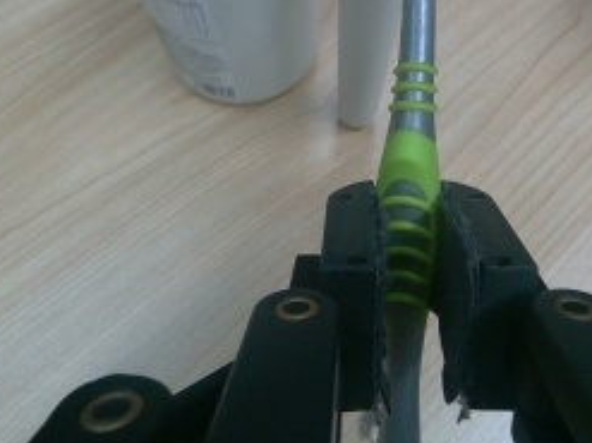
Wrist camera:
Euclidean distance pixel (478, 34) to the white cup @ (214, 5) ... 14 centimeters
depth of the white cup @ (214, 5) ... 18 centimeters
pixel (284, 128) range from camera ... 24 centimeters
distance camera to pixel (449, 89) ... 25 centimeters
